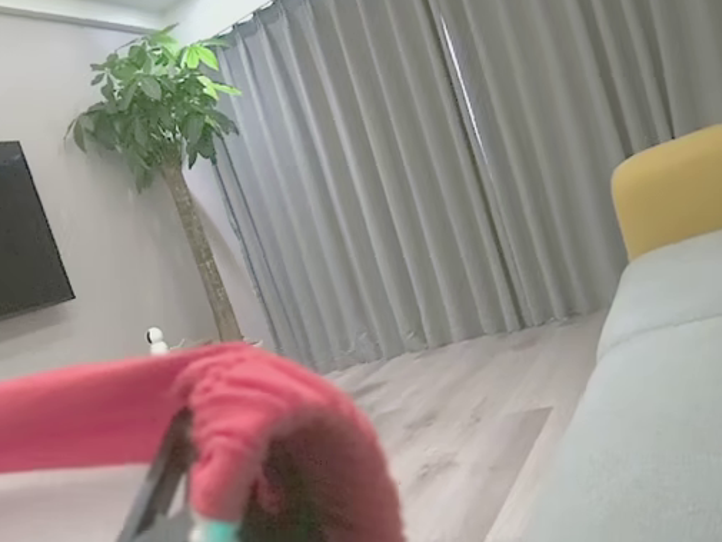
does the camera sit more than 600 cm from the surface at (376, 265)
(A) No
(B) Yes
(A)

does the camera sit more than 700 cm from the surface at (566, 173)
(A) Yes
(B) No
(B)

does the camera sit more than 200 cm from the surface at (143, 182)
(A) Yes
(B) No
(A)

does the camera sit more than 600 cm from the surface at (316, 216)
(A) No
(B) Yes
(A)

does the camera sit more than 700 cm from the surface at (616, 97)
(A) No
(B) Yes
(A)

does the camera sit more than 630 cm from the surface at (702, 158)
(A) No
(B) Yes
(A)

